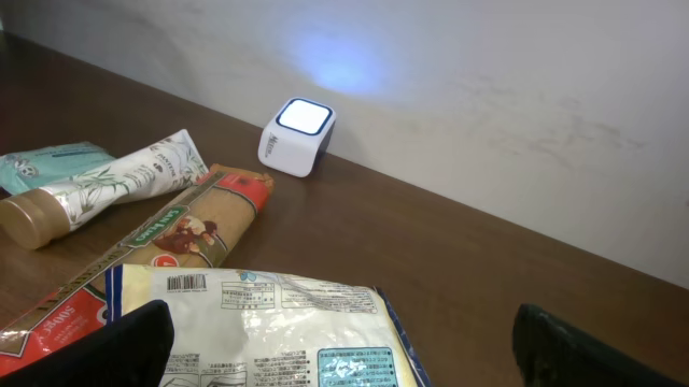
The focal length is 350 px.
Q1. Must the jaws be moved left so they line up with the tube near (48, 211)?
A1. Yes.

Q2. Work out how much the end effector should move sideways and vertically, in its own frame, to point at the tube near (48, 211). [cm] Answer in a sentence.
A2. The sideways and vertical offset from the gripper's axis to the tube near (48, 211) is 25 cm to the left and 7 cm down.

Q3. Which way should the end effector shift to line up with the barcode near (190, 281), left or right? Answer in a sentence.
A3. Horizontally, the barcode near (190, 281) is offset from the gripper to the left.

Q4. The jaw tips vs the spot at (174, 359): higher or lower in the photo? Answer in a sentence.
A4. In the photo, the jaw tips appear higher than the spot at (174, 359).

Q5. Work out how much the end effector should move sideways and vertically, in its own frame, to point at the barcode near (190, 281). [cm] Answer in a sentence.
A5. To line the gripper up with the barcode near (190, 281) in its own frame, it should move 11 cm to the left and 9 cm down.

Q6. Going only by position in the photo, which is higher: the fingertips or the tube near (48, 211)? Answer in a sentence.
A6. In the photo, the tube near (48, 211) appears higher than the fingertips.

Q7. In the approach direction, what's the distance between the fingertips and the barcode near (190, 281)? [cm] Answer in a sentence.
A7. The fingertips would draw even with the barcode near (190, 281) after a forward move of 13 cm.

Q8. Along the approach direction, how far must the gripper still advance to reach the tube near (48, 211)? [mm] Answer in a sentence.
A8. In the pointing direction, the distance still to close between the jaws and the tube near (48, 211) is 189 mm.

